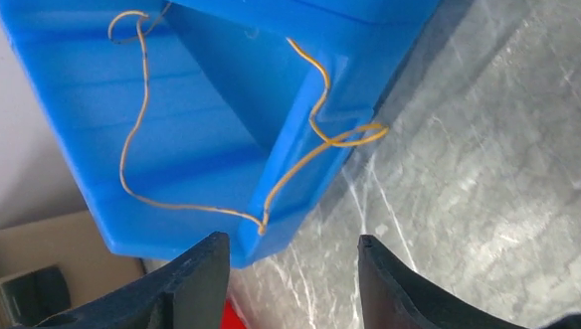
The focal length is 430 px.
Operator: Checking: how far is the surface at [123, 48] from my camera right now?
Robot: Maybe 312 mm.
Operator: Please compute the straight-line distance between the surface at [458, 40] and the surface at [118, 34].
Robot: Around 245 mm, point to point.
Operator: What's the extra depth of the surface at [118, 34] beyond the surface at [417, 244]?
Robot: Roughly 112 mm.
